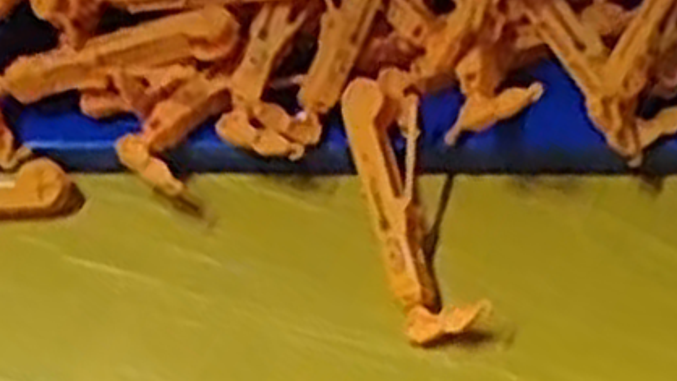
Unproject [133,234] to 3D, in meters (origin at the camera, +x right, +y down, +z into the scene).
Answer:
(-0.075, 0.016, 0.460)

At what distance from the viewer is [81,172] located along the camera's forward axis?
0.47 m

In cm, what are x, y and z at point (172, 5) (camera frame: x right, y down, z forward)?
(-6.0, -6.7, 45.7)

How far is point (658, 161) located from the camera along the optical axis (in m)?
0.47

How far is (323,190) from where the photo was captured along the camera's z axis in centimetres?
46.9

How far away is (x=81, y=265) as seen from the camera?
0.45 metres

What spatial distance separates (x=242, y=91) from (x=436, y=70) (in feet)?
0.23

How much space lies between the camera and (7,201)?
0.45 metres

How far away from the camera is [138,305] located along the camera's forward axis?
43.9 centimetres

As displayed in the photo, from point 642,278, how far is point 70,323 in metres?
0.20

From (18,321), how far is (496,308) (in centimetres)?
16.5

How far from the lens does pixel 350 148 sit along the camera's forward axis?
458 mm

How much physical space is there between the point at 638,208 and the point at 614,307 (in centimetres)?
4.6

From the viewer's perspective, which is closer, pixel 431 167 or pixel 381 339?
pixel 381 339

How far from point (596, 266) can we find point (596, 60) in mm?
74

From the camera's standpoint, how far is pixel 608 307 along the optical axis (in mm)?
435

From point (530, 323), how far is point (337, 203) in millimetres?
83

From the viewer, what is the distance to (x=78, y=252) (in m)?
0.45

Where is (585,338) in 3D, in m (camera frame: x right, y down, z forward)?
(0.083, 0.049, 0.427)
